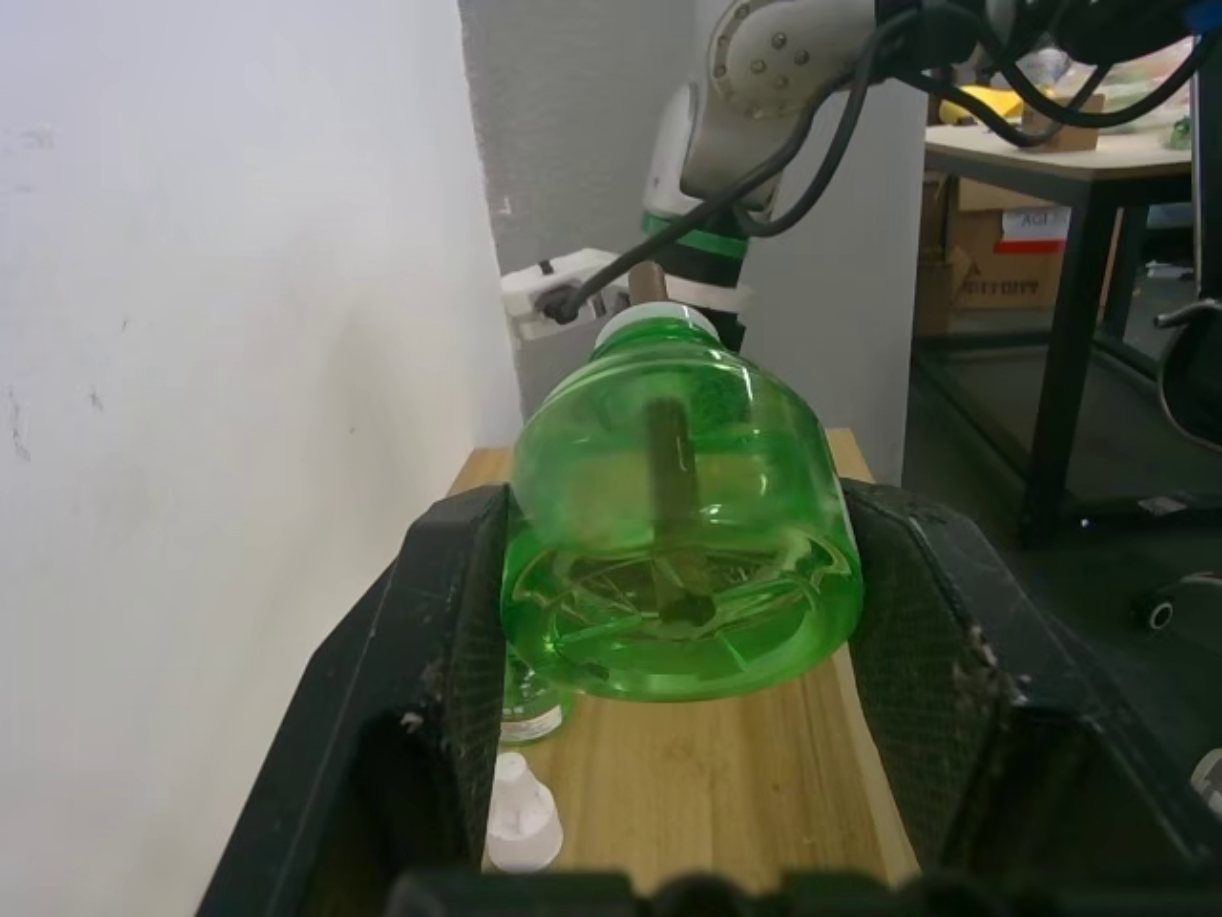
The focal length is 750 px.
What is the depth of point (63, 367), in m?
0.220
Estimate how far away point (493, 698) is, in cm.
8.2
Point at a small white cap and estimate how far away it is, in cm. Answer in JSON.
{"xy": [524, 820], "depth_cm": 26.4}
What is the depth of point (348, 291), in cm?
40.0
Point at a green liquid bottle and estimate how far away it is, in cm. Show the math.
Location: (684, 568)
Edges: (514, 501), (842, 501)
Apparent size = 842 - 514 = 328 px
Real size ≈ 3.8 cm
Distance = focal length × real size / apparent size = 750 × 3.8 / 328 = 8.7 cm
